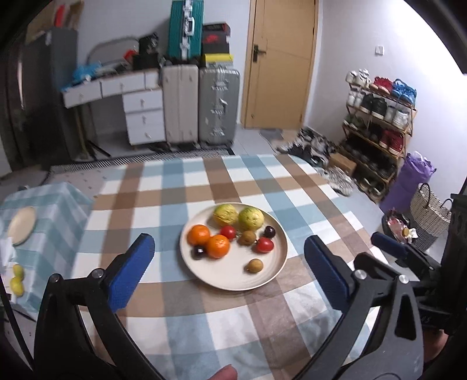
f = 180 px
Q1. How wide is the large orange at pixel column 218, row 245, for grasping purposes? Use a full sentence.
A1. To grasp the large orange at pixel column 218, row 245, the gripper must open about 4.1cm.

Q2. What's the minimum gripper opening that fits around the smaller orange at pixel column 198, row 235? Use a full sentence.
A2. Side to side, the width of the smaller orange at pixel column 198, row 235 is about 4.2cm.

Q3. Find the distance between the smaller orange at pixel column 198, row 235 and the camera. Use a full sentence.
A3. The smaller orange at pixel column 198, row 235 sits 30.7cm from the camera.

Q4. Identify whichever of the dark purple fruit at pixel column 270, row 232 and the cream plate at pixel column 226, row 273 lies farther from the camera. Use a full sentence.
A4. Between the dark purple fruit at pixel column 270, row 232 and the cream plate at pixel column 226, row 273, the more distant from the lens is the dark purple fruit.

